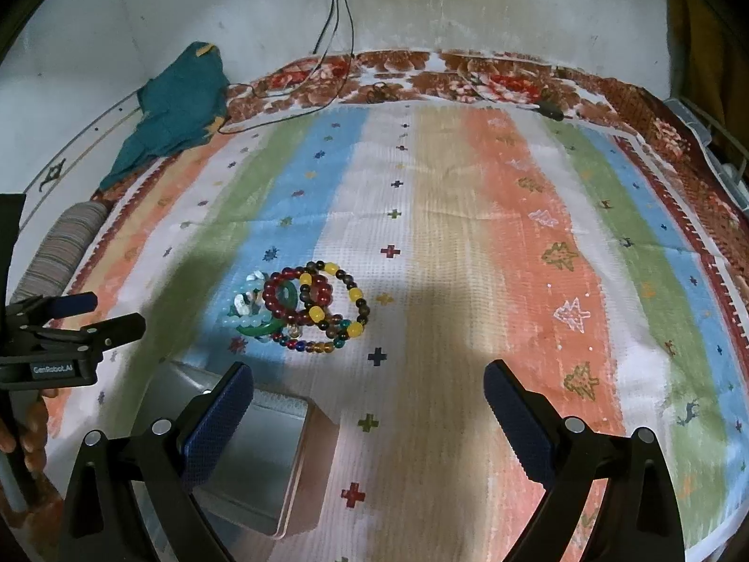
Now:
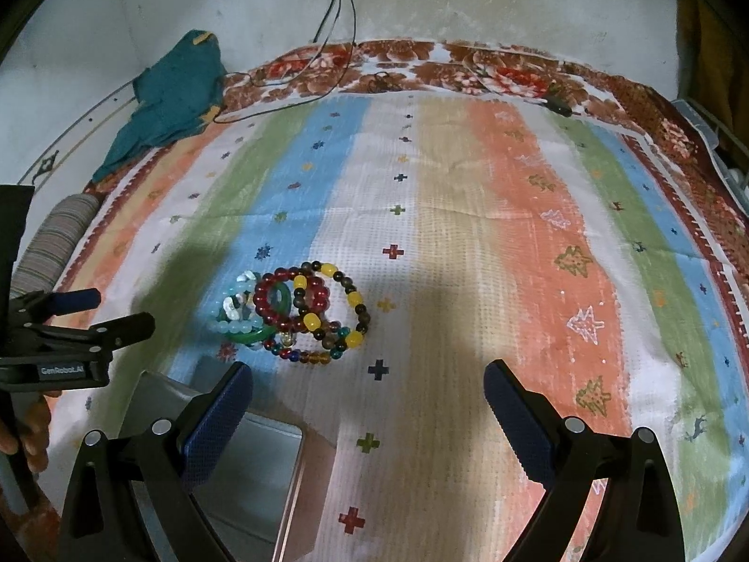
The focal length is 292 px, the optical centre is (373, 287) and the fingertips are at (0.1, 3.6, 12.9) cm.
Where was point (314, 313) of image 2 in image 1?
[318, 307]
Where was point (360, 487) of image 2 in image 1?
[360, 464]
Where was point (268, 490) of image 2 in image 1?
[273, 470]
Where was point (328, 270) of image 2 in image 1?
[331, 269]
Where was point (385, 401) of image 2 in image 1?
[384, 384]
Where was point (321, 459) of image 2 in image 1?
[324, 438]
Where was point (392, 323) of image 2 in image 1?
[389, 315]
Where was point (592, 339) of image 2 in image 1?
[578, 328]
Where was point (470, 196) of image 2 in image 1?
[462, 199]
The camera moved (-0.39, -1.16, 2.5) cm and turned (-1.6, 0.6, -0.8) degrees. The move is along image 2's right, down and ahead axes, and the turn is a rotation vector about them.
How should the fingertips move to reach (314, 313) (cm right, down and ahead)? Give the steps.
In image 1: (318, 307)
Lens distortion: small
Without the rotation = (318, 307) rotated by (1.6, -0.6, 0.8) degrees = (315, 298)
Parallax in y = 298 - 313 = -15 px
Pixels from centre = 298 - 287 = 11 px
Depth = (focal length · move down - pixels from centre · move ahead) / parallax = (292 · (-1.16) - 11 · 2.5) / (-15) = (-338.72 - 27.5) / (-15) = -366.22 / (-15) = 24.4 cm
Right of the camera = (x - centre x) · depth / focal length = (314 - 373) · 24.4 / 292 = -4.9 cm
Down from the camera = (y - centre y) · depth / focal length = (313 - 287) · 24.4 / 292 = 2.2 cm
From the fingertips = (right, down, depth) - fingertips = (-4.9, 2.2, 24.4) - (0.1, 3.6, 12.9) = (-5.0, -1.4, 11.5) cm
Between the fingers? no
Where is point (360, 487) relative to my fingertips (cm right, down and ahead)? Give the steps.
In image 1: (360, 464)
Lens distortion: too large to triangulate
Estimated depth ≈ 16.3 cm
Right of the camera ≈ -0.9 cm
Down from the camera ≈ 13.5 cm
From the fingertips = (right, down, depth) - fingertips = (-0.9, 13.5, 16.3) - (0.1, 3.6, 12.9) = (-1.0, 9.9, 3.4) cm
Between the fingers? no
